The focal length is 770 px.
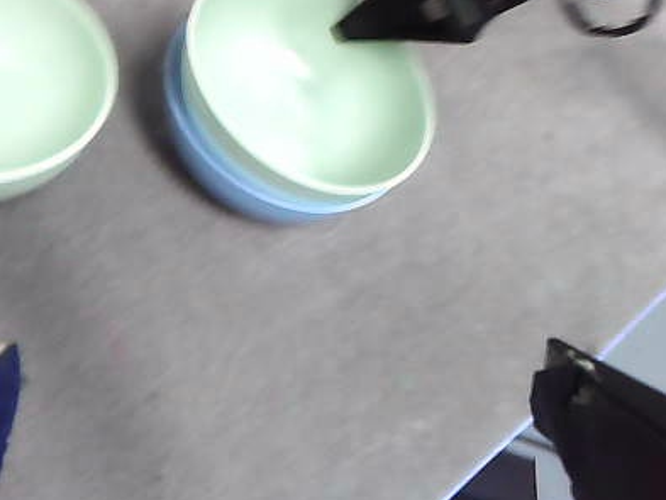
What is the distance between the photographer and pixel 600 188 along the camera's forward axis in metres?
0.56

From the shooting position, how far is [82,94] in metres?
0.38

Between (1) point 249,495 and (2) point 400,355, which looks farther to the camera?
(2) point 400,355

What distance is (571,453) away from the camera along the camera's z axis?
0.410ft

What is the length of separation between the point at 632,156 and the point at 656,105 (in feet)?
0.25

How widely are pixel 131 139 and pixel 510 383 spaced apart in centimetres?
25.2

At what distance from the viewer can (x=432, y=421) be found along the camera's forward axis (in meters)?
0.41

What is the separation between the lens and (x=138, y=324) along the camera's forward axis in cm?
36.8

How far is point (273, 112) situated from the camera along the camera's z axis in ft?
1.50

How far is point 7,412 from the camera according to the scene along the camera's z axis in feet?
0.41

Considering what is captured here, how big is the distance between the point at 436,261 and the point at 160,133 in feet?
0.59

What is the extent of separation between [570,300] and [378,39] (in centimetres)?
20.2

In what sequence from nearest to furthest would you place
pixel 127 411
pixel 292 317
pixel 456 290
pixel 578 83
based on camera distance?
pixel 127 411 < pixel 292 317 < pixel 456 290 < pixel 578 83

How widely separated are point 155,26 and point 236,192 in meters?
0.15

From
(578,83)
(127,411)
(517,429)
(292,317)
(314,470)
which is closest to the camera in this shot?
(127,411)

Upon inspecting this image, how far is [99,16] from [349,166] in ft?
0.58

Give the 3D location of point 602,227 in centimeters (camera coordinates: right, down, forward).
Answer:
(18.4, -1.6, 54.1)

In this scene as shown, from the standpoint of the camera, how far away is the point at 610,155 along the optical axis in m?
0.59

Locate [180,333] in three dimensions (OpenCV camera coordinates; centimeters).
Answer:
(-7.5, 4.1, 37.6)

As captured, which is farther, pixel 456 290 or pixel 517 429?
pixel 456 290

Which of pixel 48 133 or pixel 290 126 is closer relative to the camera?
pixel 48 133

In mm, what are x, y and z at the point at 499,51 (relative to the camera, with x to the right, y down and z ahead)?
(127, -153, 595)

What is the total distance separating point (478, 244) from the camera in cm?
48.6
